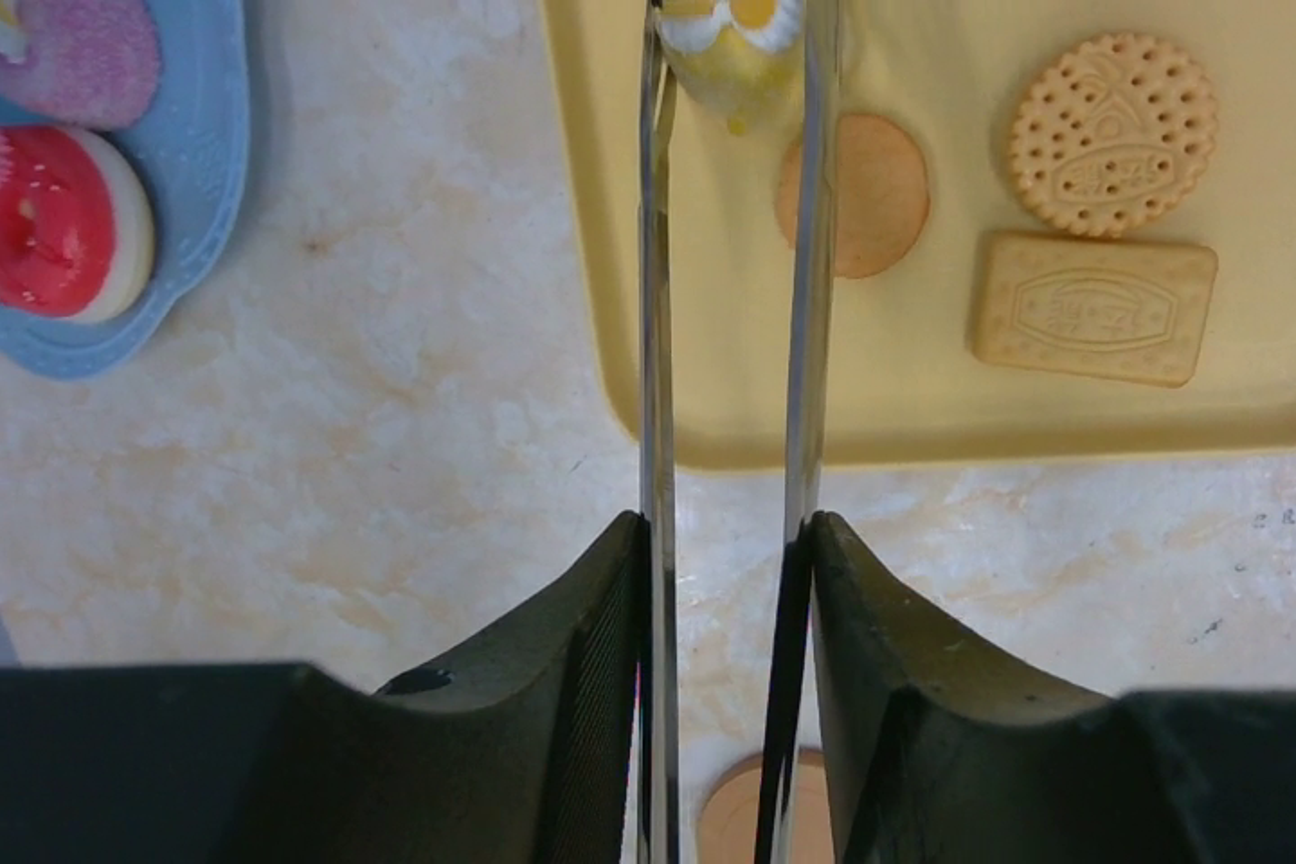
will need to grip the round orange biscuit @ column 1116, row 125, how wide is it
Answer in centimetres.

4.6

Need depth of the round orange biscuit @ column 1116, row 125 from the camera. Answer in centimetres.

19.0

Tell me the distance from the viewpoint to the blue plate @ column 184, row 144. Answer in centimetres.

27.1

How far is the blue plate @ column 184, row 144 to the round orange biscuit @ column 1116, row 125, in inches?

11.8

